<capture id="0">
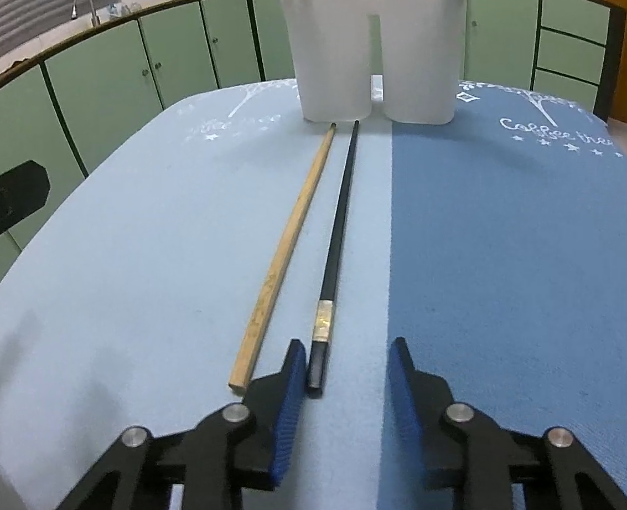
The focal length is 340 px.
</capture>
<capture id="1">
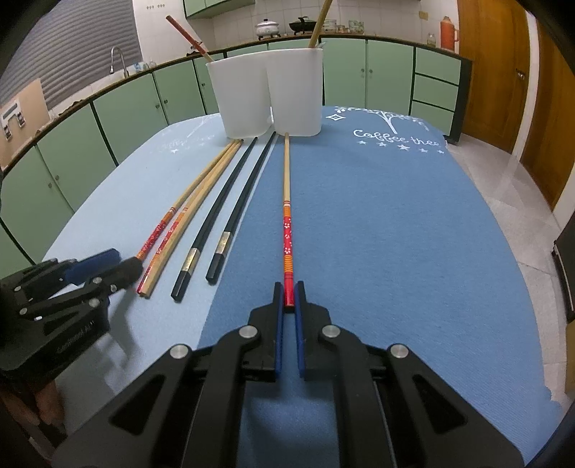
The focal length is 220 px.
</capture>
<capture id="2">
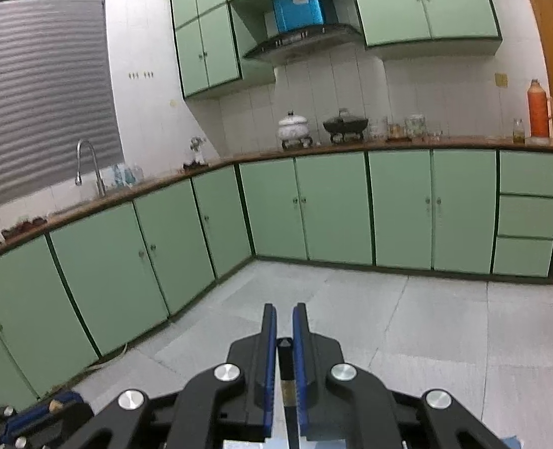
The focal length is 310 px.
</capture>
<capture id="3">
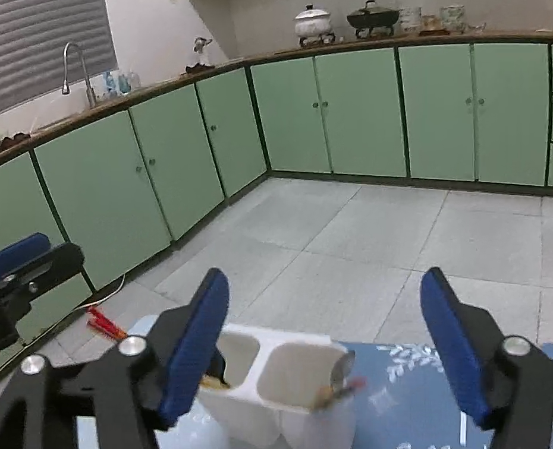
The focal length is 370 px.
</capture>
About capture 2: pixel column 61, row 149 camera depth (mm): 1567
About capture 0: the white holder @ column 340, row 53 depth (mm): 244
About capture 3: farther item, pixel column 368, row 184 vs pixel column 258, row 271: pixel column 368, row 184
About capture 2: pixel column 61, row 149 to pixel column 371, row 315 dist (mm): 2070
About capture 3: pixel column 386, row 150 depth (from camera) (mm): 1821
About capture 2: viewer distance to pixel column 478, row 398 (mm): 786
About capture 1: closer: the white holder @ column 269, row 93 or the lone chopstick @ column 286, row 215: lone chopstick
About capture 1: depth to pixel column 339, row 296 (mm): 122
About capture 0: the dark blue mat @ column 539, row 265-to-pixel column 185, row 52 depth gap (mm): 1286
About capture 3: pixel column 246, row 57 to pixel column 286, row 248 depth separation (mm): 613
